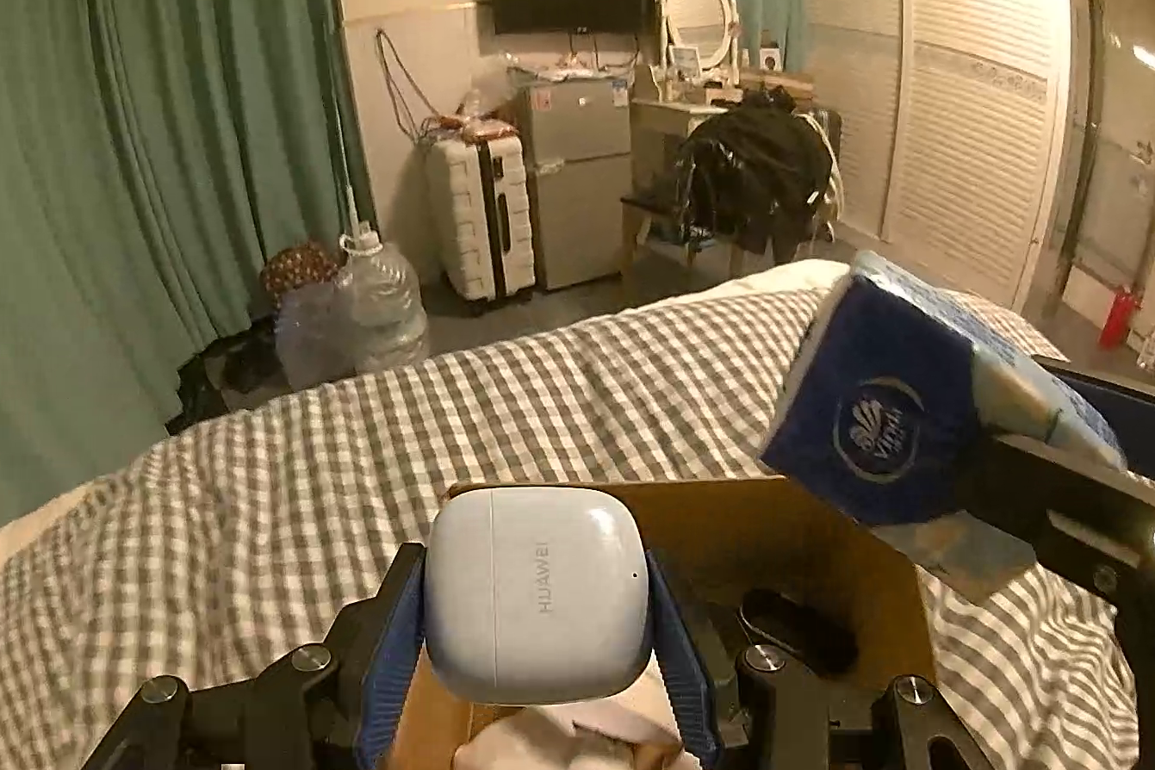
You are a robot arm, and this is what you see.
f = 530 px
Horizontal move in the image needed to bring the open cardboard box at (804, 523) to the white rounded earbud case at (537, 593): left.
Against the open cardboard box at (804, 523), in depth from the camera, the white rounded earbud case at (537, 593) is closer.
